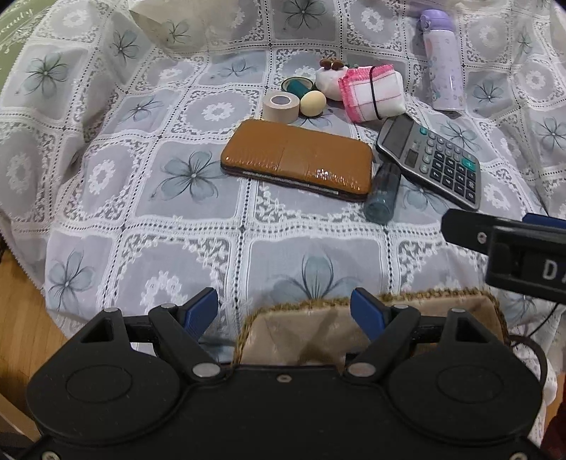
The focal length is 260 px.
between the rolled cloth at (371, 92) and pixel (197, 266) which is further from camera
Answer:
the rolled cloth at (371, 92)
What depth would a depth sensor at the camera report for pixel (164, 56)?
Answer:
38.4 cm
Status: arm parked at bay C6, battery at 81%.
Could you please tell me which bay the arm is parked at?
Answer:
The arm is parked at bay C6.
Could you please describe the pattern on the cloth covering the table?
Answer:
It has a pattern of grey and white flowers.
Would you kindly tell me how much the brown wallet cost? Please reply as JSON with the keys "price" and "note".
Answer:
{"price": null, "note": "The price can't be told from the photo."}
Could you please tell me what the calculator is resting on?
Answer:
The tablecloth
